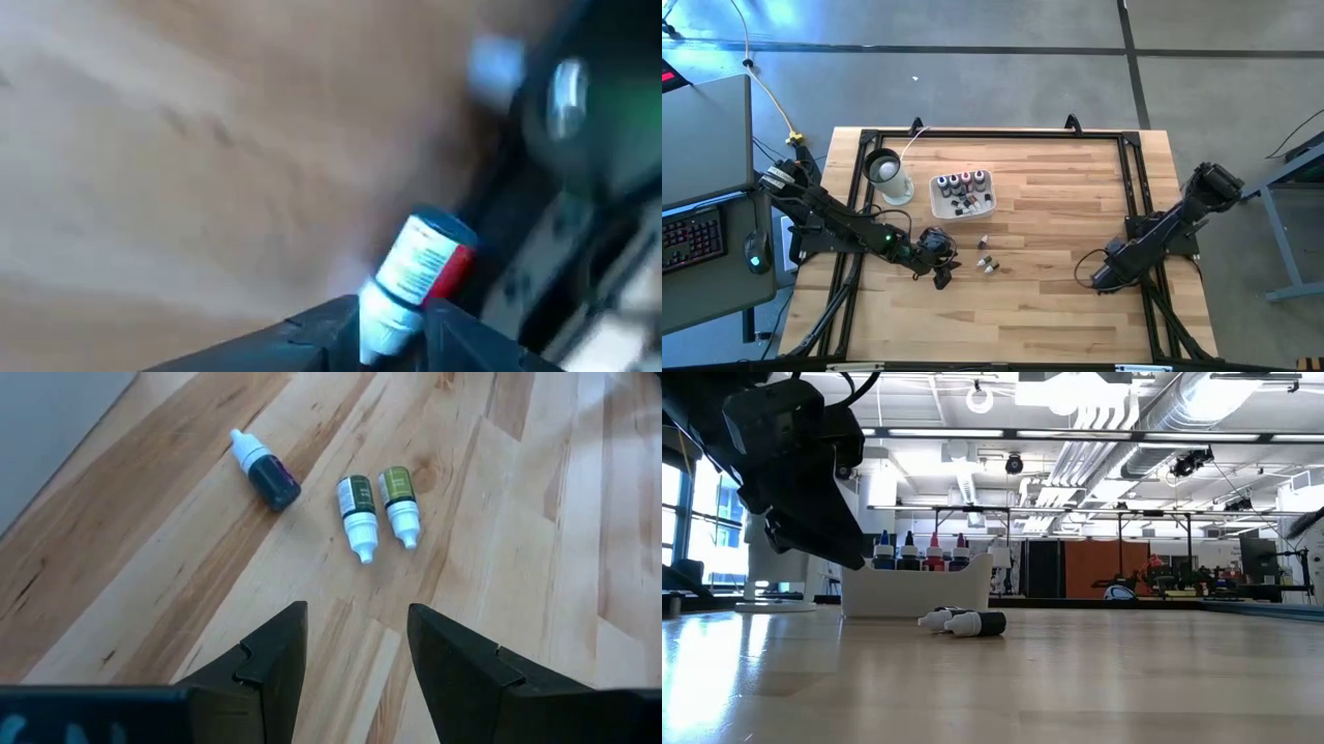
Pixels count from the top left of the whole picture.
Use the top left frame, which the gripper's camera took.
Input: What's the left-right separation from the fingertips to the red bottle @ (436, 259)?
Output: 0.9 cm right.
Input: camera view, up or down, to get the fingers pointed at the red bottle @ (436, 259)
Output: Up.
